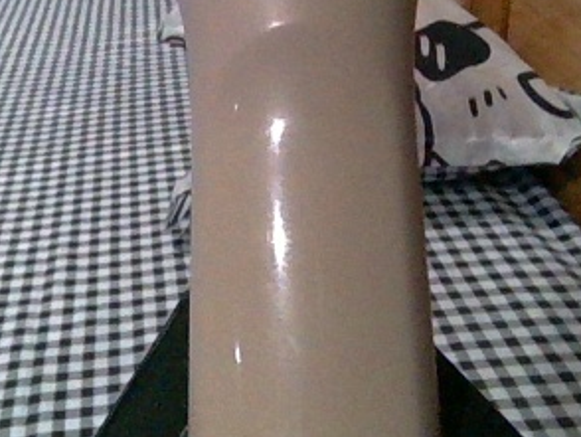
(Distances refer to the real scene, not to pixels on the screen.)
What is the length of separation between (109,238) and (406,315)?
2.492 ft

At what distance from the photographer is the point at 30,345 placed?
26.71 inches

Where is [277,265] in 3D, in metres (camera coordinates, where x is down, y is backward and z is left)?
(0.004, -0.073, 0.001)

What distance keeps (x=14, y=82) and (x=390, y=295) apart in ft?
3.890

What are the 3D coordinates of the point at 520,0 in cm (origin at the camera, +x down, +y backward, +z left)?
(-23.7, -85.9, -24.9)

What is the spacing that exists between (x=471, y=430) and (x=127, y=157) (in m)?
0.897

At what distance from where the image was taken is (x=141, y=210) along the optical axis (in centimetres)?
84.8

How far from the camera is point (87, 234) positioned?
81.5 cm

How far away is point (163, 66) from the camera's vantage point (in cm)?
117.7

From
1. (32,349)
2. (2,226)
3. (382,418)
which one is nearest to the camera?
(382,418)

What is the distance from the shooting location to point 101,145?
977 mm

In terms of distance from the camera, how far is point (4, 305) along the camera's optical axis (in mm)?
721

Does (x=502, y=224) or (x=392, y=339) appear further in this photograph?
(x=502, y=224)

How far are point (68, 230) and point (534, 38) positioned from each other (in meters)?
0.535

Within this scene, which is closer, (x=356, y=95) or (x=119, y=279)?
(x=356, y=95)

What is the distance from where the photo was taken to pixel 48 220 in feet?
2.753

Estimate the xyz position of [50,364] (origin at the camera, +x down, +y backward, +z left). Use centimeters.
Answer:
(12.2, -65.8, 20.1)

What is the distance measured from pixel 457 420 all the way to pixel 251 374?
2.7 centimetres

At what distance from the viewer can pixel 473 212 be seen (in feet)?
2.685

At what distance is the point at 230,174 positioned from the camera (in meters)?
0.077

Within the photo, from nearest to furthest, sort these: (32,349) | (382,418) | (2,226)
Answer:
(382,418) → (32,349) → (2,226)
